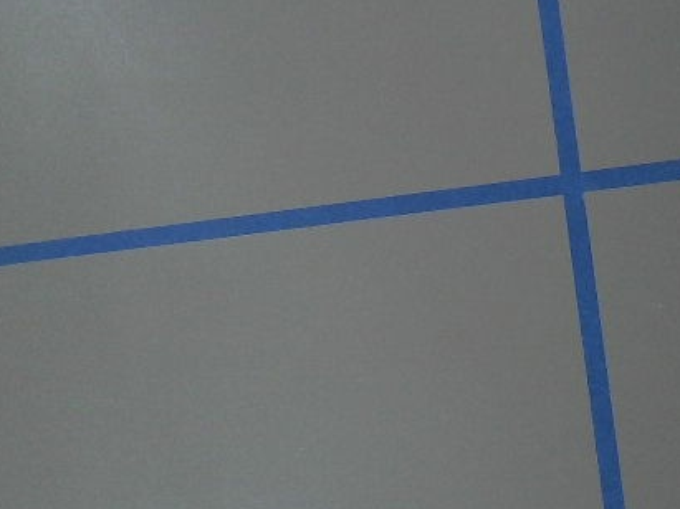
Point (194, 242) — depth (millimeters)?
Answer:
From where the picture was taken, point (194, 242) is about 411 mm away.
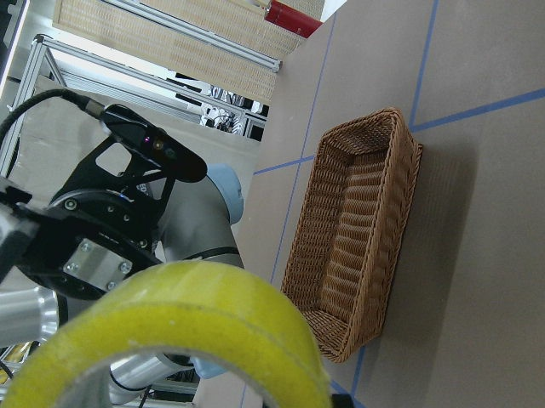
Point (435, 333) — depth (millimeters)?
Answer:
From where the picture was taken, point (435, 333) is about 448 mm away.
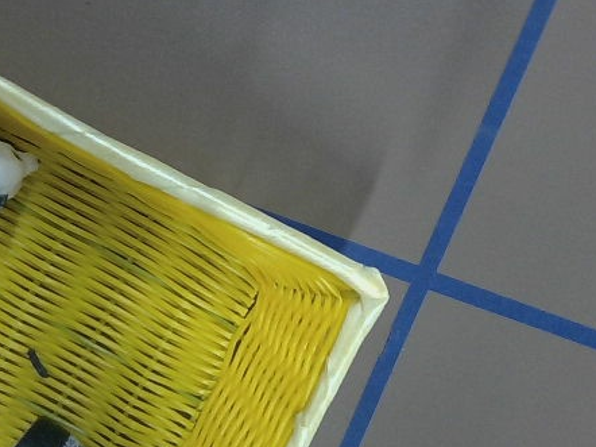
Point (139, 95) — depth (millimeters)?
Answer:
From where the picture was taken, point (139, 95) is about 297 mm away.
